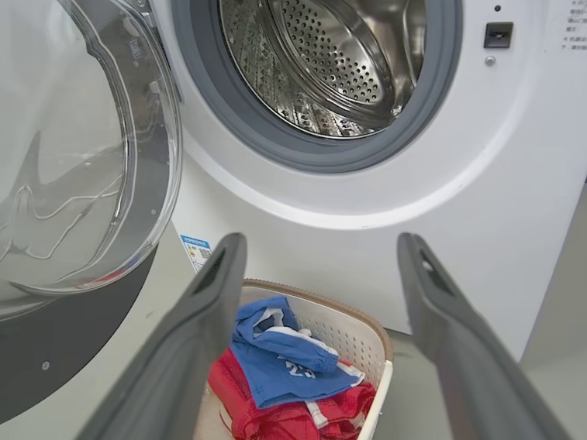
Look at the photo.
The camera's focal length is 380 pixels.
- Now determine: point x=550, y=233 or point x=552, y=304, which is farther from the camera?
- point x=552, y=304
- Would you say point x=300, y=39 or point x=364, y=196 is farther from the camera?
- point x=300, y=39
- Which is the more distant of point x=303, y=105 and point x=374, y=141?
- point x=303, y=105
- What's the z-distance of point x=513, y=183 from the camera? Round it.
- about 0.38m
